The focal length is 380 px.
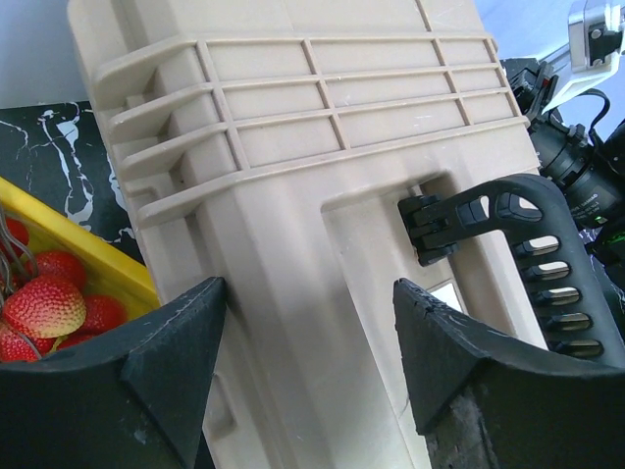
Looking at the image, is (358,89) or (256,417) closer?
(256,417)

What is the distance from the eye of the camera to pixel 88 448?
0.211ft

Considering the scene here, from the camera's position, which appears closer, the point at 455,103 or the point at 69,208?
the point at 455,103

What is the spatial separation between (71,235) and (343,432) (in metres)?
0.21

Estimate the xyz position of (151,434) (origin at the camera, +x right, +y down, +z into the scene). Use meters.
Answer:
(-0.036, 0.045, 0.084)

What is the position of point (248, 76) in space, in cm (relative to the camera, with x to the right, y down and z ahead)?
(-2.5, -6.1, 14.8)

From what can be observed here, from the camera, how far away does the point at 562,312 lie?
5.54 inches

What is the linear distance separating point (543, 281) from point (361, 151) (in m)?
0.09

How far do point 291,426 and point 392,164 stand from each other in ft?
0.38

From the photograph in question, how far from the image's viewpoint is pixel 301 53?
16.3cm

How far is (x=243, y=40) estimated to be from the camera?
5.84 inches

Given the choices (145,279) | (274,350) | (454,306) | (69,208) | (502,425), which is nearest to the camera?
(502,425)

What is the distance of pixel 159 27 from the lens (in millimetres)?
142

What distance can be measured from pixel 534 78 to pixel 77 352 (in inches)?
13.93

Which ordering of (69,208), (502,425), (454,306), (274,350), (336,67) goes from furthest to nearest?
(69,208)
(454,306)
(336,67)
(274,350)
(502,425)

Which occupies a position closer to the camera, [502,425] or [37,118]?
[502,425]

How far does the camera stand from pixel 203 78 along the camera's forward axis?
13.9 centimetres

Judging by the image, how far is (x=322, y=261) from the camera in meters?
0.14

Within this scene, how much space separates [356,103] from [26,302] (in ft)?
0.68

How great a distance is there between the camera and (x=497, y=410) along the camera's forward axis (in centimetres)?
6.4

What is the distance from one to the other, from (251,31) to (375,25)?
0.07 metres

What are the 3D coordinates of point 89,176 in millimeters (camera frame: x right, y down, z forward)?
(-186, -49, 318)

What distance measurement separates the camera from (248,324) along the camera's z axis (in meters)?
0.14
